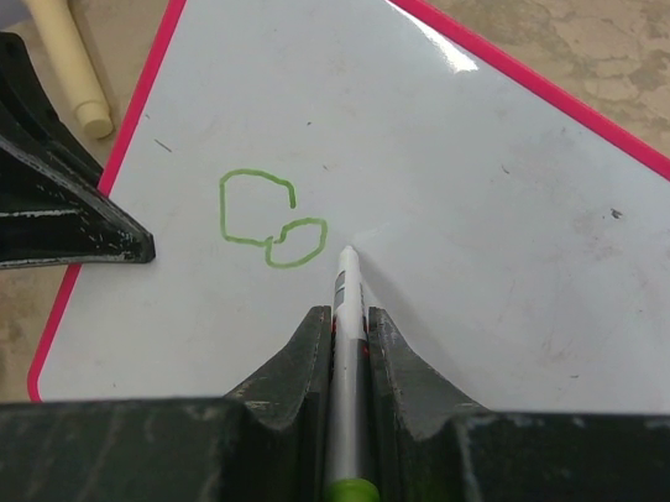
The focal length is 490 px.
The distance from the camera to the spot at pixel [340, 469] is 0.083 metres.
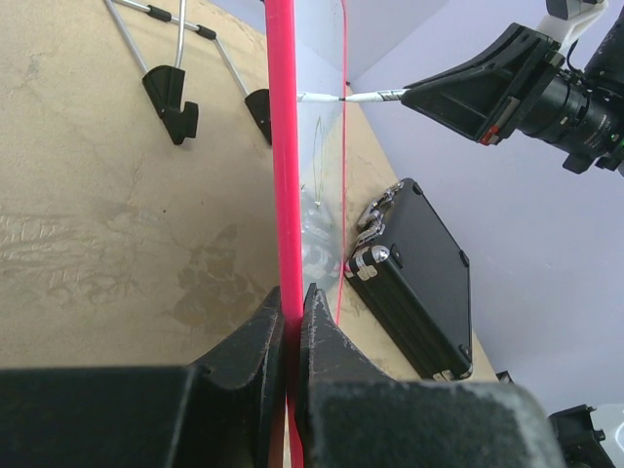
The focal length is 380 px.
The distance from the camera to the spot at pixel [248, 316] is 0.315 metres.
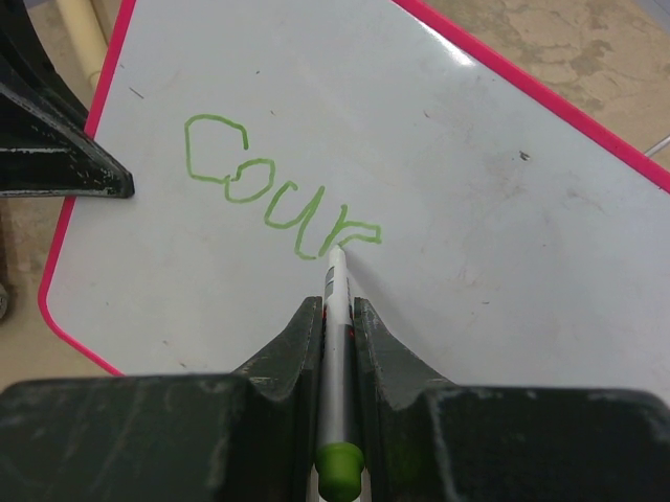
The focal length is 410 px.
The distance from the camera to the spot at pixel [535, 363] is 0.197 metres.
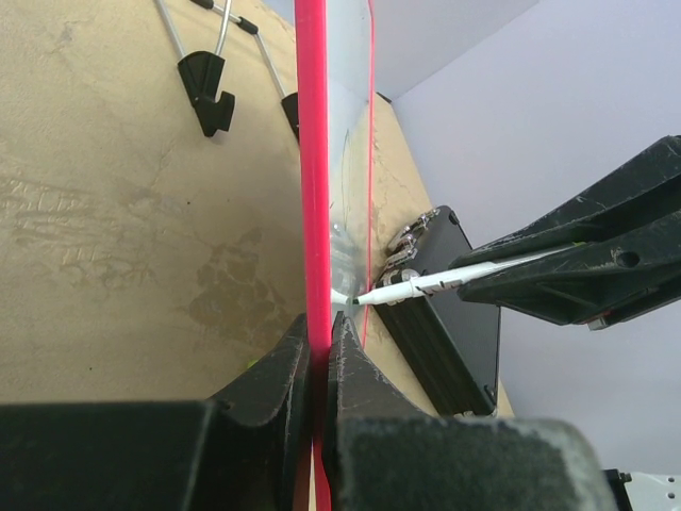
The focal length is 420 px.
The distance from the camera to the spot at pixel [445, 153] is 0.872 metres.
